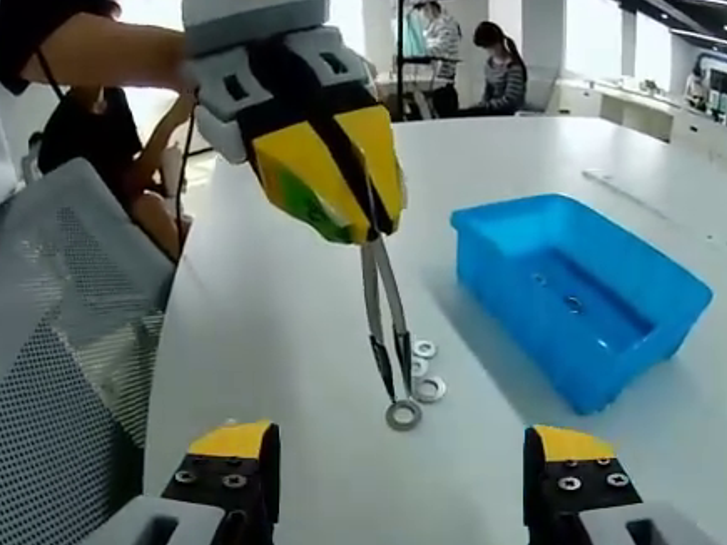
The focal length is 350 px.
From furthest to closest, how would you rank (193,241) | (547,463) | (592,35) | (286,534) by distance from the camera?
(592,35)
(193,241)
(286,534)
(547,463)

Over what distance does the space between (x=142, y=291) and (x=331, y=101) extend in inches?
10.86

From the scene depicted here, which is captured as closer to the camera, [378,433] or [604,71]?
[378,433]

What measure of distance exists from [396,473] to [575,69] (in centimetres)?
518.9

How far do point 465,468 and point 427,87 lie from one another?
7.825 ft

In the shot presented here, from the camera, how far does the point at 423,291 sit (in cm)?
26.6

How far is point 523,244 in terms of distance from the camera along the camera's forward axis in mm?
282

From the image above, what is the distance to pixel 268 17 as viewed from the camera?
137mm

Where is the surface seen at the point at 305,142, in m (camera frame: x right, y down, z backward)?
(-0.020, -0.043, -0.111)

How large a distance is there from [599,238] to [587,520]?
254 mm

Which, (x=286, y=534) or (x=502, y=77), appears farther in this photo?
(x=502, y=77)

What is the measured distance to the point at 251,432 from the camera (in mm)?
100

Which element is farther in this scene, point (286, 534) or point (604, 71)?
point (604, 71)

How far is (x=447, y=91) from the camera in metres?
2.29

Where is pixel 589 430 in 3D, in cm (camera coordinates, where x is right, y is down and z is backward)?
(11.8, 8.6, -14.8)

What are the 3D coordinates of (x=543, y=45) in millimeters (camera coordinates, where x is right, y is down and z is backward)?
(2070, -2740, -3183)

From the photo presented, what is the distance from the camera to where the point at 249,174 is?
569mm

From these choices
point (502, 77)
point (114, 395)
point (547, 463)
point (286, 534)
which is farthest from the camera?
point (502, 77)

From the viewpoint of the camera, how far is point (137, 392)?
0.22 m

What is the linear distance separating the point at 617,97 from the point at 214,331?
3.39 meters

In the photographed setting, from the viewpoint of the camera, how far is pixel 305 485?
148 millimetres

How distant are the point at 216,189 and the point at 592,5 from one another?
553.1 centimetres

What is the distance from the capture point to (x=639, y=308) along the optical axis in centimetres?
20.5
